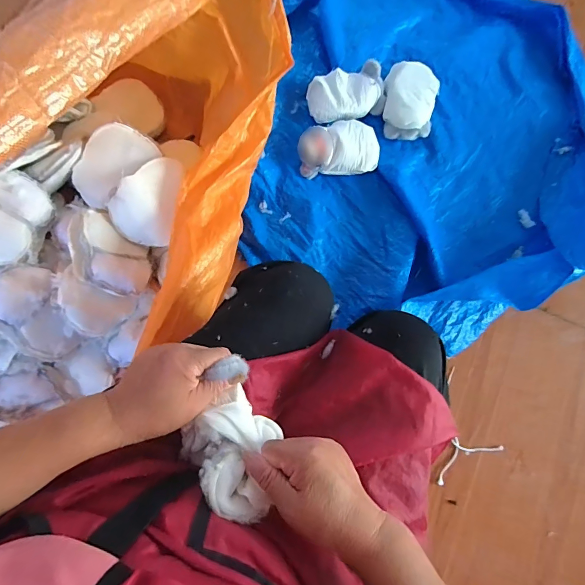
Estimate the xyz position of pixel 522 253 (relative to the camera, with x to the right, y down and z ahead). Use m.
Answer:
(0.502, -0.086, 0.821)

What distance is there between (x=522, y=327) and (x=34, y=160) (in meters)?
1.036

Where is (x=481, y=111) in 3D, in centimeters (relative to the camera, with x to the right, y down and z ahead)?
(45.7, -43.7, 91.0)

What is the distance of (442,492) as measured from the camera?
0.742m

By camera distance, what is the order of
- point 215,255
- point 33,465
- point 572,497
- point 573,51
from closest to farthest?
point 33,465, point 215,255, point 572,497, point 573,51

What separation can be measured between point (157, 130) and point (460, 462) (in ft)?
3.178

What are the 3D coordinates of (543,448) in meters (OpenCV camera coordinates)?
(0.513, 0.320, 0.771)

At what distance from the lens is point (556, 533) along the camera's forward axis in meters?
0.732

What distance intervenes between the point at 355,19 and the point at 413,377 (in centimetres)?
92.1

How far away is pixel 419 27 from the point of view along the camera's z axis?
962mm

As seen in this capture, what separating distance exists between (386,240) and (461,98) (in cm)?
42.4

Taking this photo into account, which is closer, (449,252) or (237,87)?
(237,87)

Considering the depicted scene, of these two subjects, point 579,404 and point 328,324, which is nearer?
point 328,324

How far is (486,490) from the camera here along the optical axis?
748 mm

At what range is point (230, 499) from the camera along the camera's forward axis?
324mm

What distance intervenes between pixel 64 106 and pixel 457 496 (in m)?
0.890

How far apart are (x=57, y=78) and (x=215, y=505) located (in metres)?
0.441

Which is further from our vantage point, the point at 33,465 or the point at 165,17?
the point at 165,17

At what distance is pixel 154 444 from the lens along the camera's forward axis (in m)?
0.374

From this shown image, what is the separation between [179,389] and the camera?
342 millimetres

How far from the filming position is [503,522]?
737 millimetres

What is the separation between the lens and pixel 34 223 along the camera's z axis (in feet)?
2.267

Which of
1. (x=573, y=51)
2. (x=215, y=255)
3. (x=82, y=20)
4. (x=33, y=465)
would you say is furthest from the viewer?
(x=573, y=51)
